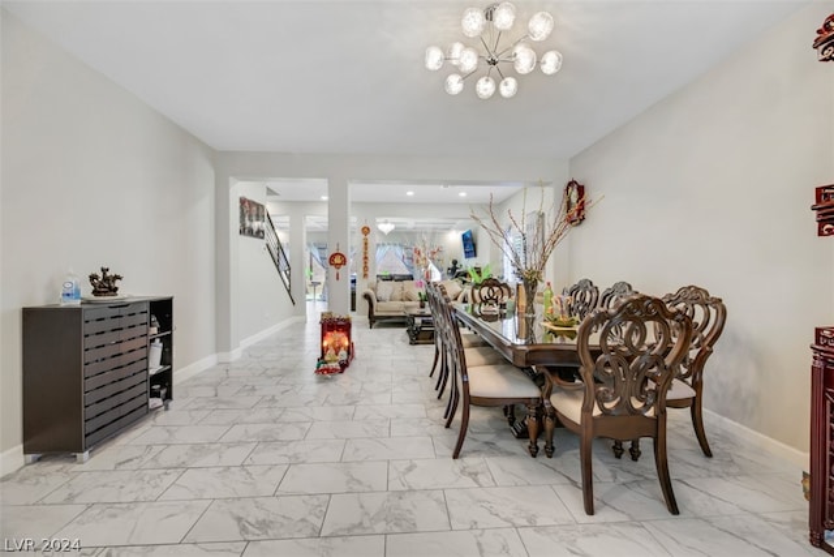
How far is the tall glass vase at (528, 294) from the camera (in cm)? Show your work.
Opposite edges: (527, 279), (524, 314)
True span ≈ 28.4 cm
Span in pixels = √((527 − 524)² + (314 − 279)²) = 35 px
Focal length ≈ 350 px
Distance = focal length × true span ÷ span in pixels = 350 × 28.4 ÷ 35 = 284.0 cm
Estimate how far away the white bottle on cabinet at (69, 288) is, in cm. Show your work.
Opposite edges: (71, 269), (71, 303)
True span ≈ 21.3 cm
Span in pixels = 303 − 269 = 34 px
Distance = focal length × true span ÷ span in pixels = 350 × 21.3 ÷ 34 = 219.3 cm
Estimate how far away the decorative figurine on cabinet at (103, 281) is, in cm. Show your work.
Opposite edges: (88, 277), (123, 277)
True span ≈ 24.3 cm
Span in pixels = 123 − 88 = 35 px
Distance = focal length × true span ÷ span in pixels = 350 × 24.3 ÷ 35 = 243.0 cm
